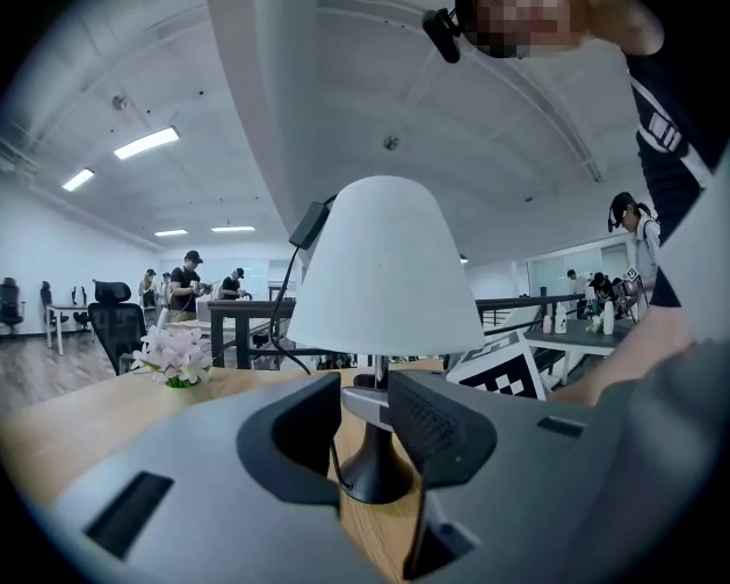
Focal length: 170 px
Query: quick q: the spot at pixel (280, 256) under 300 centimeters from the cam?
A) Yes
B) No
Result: B) No
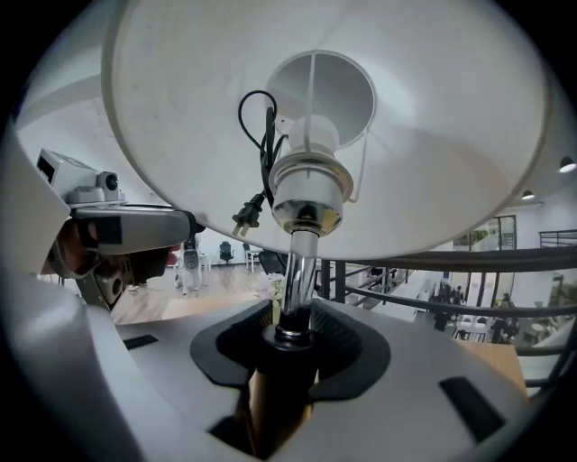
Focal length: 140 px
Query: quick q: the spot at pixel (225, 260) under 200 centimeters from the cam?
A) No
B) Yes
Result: A) No
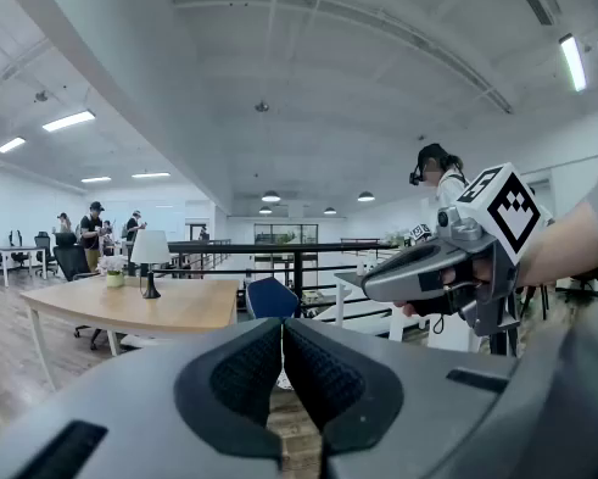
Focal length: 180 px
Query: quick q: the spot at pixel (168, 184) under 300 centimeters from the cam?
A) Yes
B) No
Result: B) No
